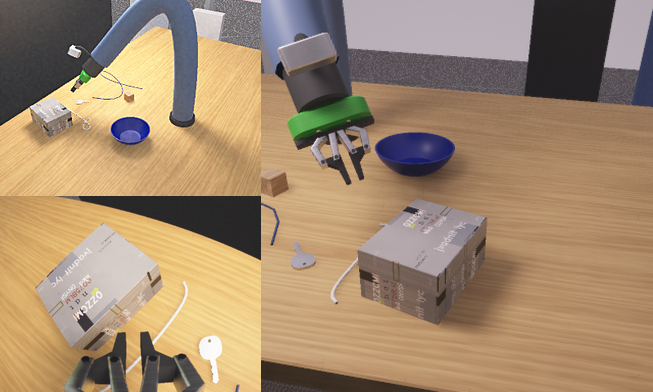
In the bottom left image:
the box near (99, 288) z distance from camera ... 18.4 cm
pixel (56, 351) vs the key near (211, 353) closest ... The key near (211, 353)
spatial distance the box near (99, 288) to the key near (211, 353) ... 14.3 cm
